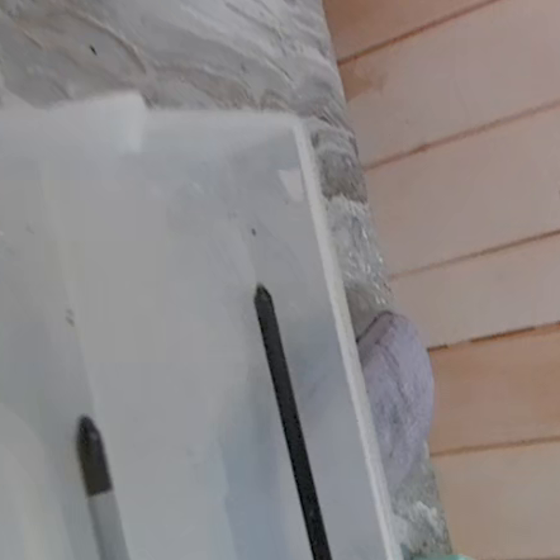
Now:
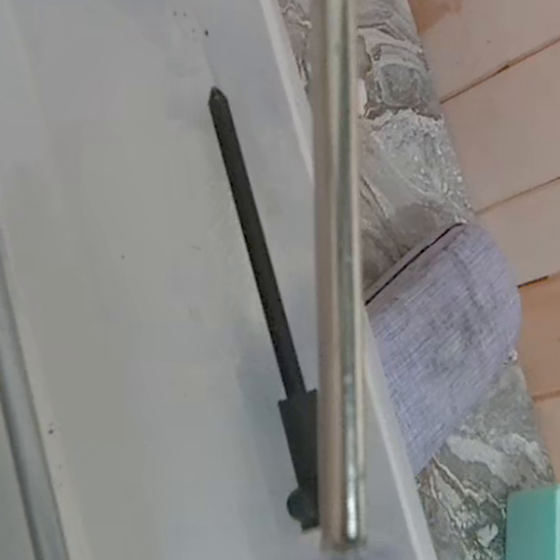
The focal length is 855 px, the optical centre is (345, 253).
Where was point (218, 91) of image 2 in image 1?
[263, 289]
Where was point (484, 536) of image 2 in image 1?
out of view
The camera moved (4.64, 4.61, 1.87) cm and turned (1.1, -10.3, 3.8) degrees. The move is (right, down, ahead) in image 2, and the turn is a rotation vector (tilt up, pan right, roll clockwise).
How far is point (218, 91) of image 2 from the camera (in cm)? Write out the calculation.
Same point in image 1: (263, 289)
Lens distortion: small, but non-square pixels can throw off triangulation
Estimated depth ≈ 18.5 cm
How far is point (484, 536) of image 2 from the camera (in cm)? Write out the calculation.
Same point in image 1: out of view, so can't triangulate
Estimated depth ≈ 40.1 cm
